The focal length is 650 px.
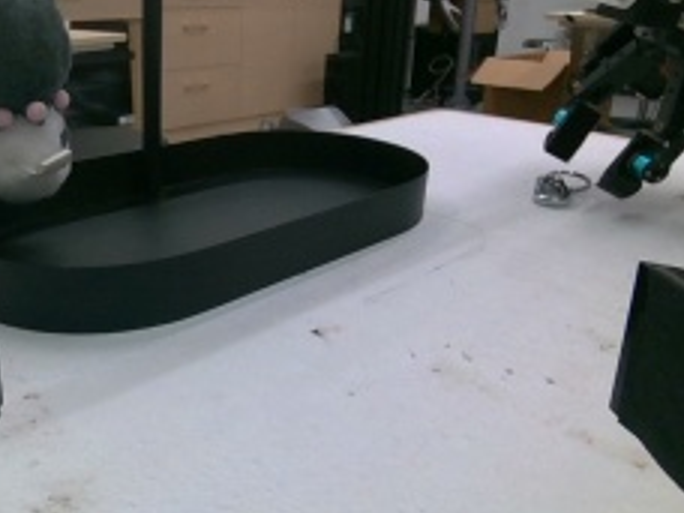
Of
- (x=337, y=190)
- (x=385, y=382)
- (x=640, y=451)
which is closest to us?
(x=640, y=451)

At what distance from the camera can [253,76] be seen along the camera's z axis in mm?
3308

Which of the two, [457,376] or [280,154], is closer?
[457,376]

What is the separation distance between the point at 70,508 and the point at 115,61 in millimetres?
2702

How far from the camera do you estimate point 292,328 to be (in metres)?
0.27

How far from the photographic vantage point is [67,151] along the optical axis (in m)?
0.30

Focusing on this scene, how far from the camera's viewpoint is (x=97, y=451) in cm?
18.6

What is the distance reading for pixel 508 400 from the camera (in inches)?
9.20

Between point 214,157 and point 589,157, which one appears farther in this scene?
point 589,157

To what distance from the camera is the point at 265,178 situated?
1.514 feet

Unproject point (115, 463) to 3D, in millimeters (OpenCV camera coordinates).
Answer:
(-66, 61, 182)

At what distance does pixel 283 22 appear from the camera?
10.944ft

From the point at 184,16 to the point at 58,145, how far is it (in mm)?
2895

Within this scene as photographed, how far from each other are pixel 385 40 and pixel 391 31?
0.119 feet

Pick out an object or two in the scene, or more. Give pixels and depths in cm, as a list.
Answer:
- clip (559, 190): 46.0 cm

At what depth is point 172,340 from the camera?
249 mm

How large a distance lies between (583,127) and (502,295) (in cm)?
21.6

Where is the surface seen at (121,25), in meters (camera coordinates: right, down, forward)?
(-0.879, -0.926, 2.482)
